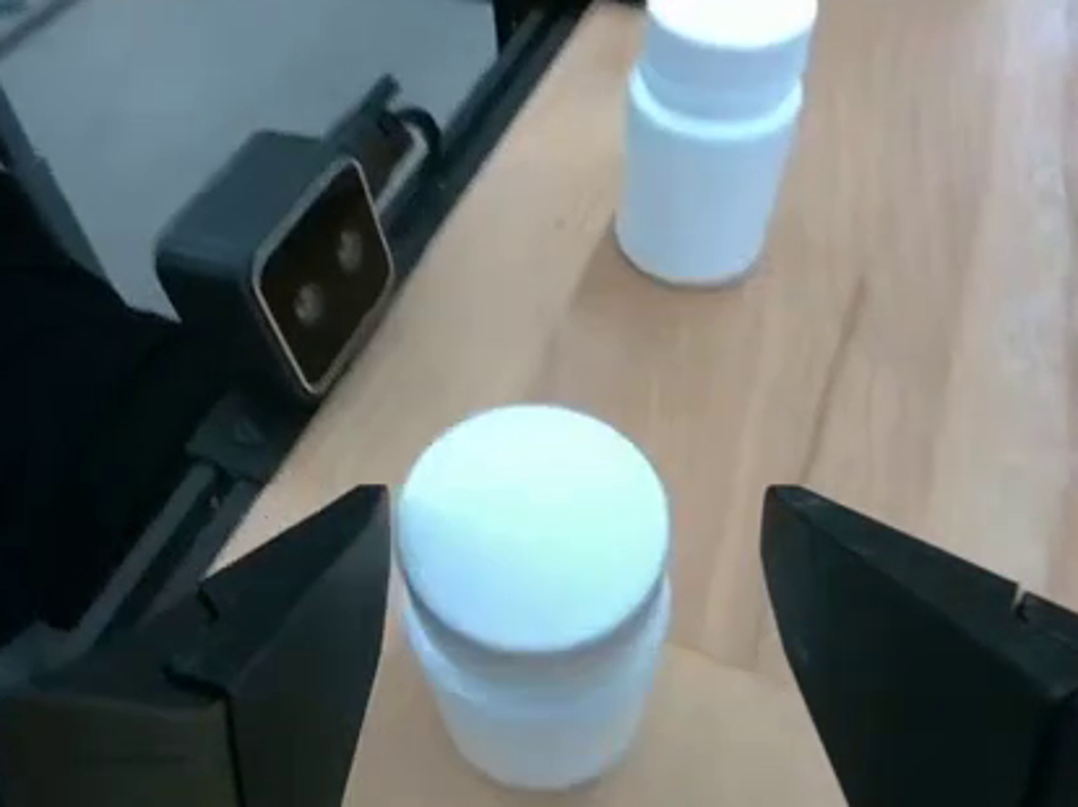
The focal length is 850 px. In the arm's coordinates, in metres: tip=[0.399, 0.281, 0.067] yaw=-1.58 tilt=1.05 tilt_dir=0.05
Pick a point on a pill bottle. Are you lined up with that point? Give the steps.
Pill bottle: pixel (537, 589)
Where the gripper would land if it went straight down: (569, 516)
Gap right in the image ≈ -0.004 m
Gap up in the image ≈ -0.011 m
Image right, in the arm's axes = (cos(yaw), sin(yaw)) = (cos(-1.58), sin(-1.58)) = (-0.009, -1.000)
Image up, in the arm's axes = (-sin(yaw), cos(yaw)) = (1.000, -0.009)
Move = gap right × image right + gap up × image up = -0.004 × (-0.009, -1.000) + (-0.011) × (1.000, -0.009) = (-0.011, 0.004) m
Target = tip + move = (0.399, 0.281) + (-0.011, 0.004) = (0.388, 0.285) m
Distance to move = √((-0.011)² + 0.004²) = 0.012 m
Lined up (within 0.02 m)? 0.012 < 0.02, so yes
